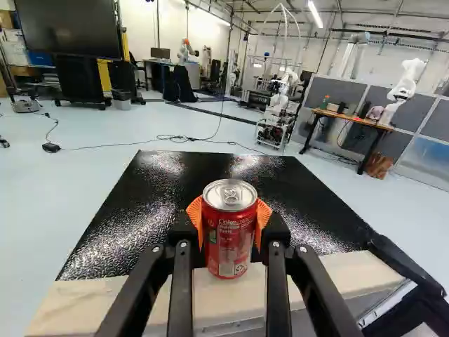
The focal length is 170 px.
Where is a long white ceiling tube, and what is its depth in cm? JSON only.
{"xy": [314, 14], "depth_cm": 535.1}
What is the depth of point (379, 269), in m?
0.237
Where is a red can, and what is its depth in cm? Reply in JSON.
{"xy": [229, 235], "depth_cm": 16.4}
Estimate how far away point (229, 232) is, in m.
0.162
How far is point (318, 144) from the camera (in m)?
3.239
